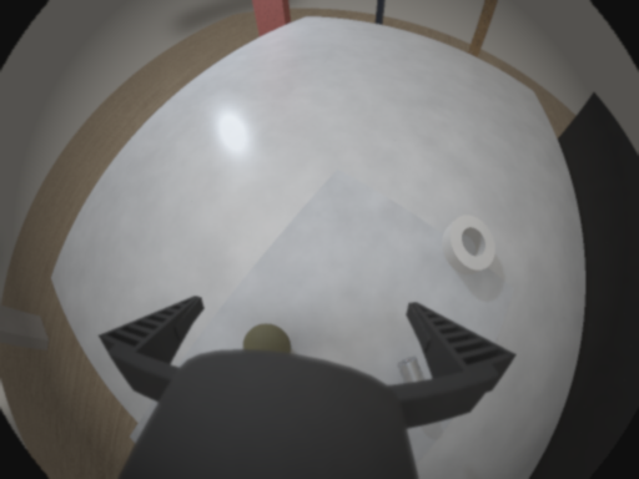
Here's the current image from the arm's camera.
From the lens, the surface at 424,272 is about 20 centimetres away.
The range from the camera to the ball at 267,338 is 15 centimetres.
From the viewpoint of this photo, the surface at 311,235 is 22 centimetres away.
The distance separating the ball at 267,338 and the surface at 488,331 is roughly 22 centimetres.
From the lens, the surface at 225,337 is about 19 centimetres away.
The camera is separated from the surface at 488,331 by 17 centimetres.
